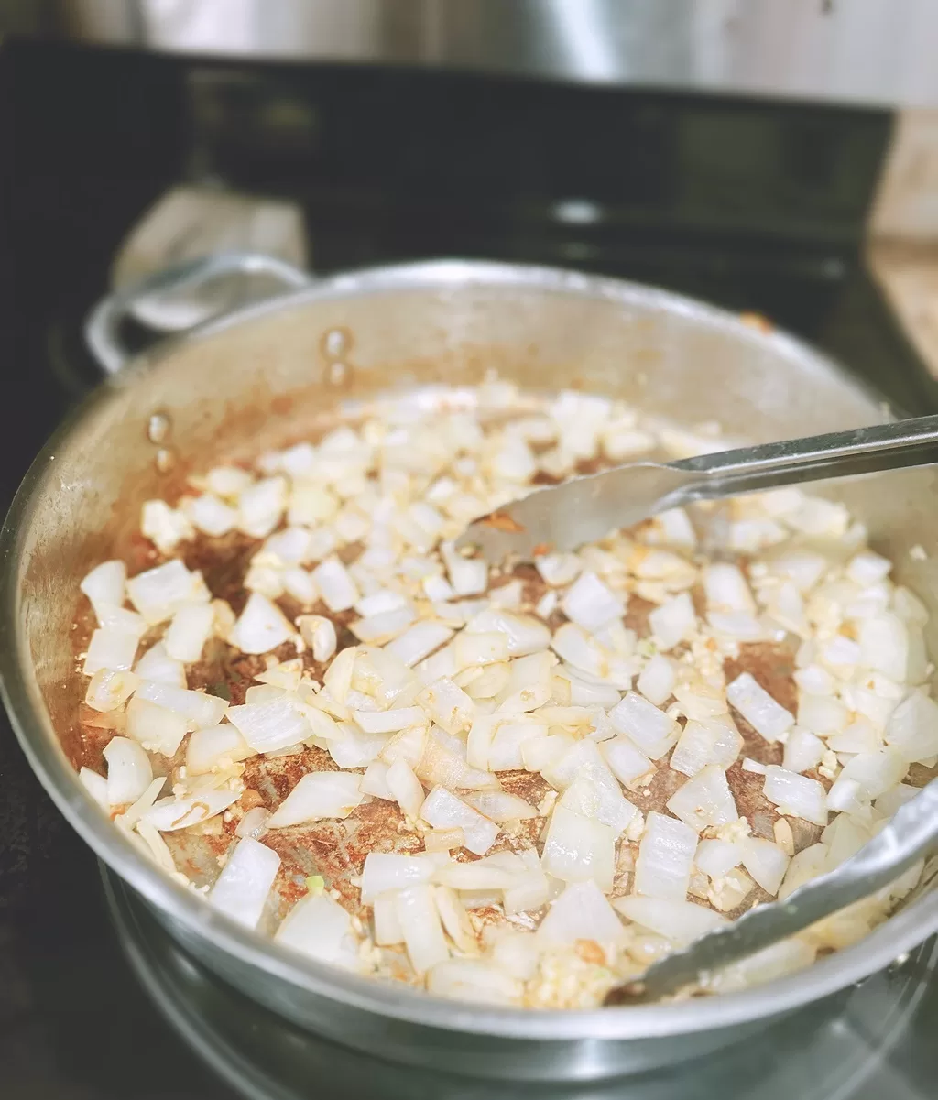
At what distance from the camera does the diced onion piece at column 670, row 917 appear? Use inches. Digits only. 15.9
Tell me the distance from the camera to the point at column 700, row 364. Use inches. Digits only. 21.9
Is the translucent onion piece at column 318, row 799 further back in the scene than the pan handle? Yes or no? no
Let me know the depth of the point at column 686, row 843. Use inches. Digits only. 16.7
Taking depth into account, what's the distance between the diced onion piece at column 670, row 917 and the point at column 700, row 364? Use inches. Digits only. 9.1
